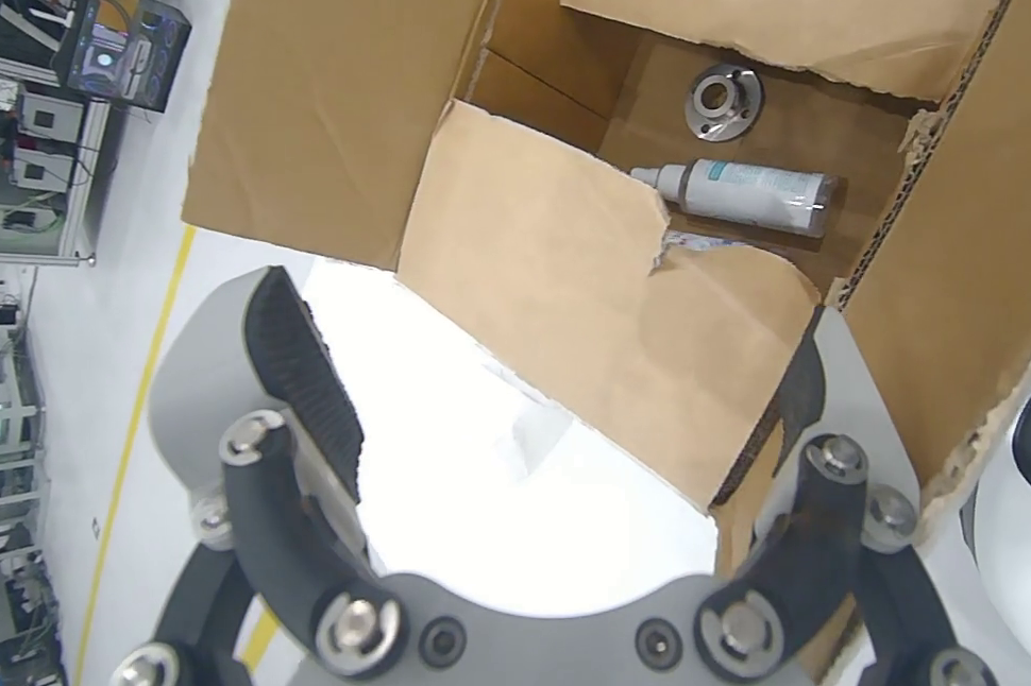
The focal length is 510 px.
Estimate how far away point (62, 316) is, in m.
3.283
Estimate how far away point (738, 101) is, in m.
0.339
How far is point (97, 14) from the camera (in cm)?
204.4
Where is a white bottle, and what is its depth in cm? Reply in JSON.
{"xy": [750, 193], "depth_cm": 32.2}
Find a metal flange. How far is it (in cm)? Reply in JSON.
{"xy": [728, 103], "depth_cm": 34.1}
